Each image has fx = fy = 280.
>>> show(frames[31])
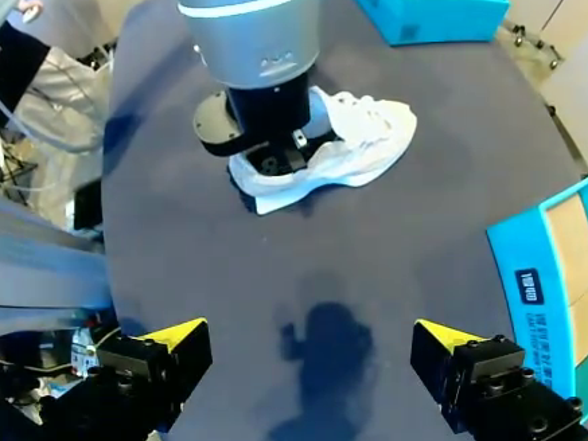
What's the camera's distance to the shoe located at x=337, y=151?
Approximately 34.6cm.
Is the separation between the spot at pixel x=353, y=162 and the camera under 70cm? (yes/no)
Yes
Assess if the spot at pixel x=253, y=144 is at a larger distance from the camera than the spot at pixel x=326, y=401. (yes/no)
No
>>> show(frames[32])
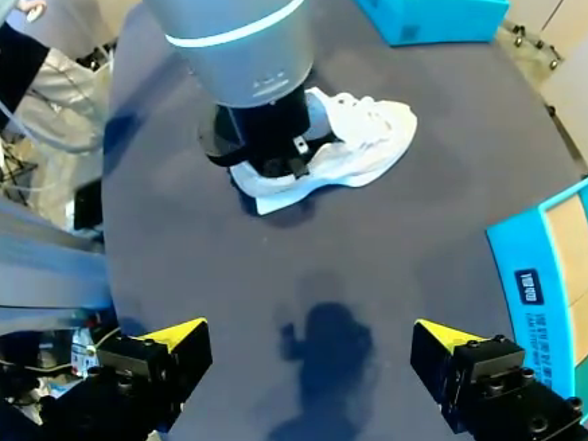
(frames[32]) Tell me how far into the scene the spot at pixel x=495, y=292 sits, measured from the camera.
The depth is 36.2cm.
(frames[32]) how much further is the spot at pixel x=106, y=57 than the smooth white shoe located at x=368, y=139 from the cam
by 127.9cm
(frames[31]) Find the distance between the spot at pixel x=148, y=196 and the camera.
The camera is 45.7cm from the spot at pixel x=148, y=196.
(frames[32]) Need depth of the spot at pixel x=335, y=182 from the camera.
41.7cm or so.
